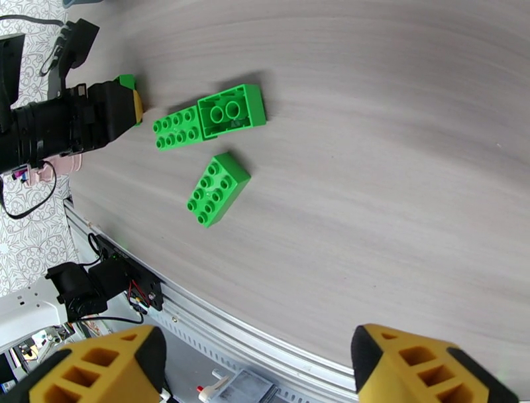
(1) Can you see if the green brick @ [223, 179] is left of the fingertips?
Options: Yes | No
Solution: Yes
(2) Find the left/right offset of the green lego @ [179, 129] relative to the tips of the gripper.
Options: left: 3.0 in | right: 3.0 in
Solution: left: 3.0 in
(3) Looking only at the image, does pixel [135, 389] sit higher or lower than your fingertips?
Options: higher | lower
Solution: lower
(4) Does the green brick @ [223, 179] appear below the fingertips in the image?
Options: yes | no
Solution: no
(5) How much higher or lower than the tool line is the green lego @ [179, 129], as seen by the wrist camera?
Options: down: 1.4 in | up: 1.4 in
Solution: up: 1.4 in
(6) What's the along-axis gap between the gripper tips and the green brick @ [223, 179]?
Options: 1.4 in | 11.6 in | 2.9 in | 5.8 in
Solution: 5.8 in
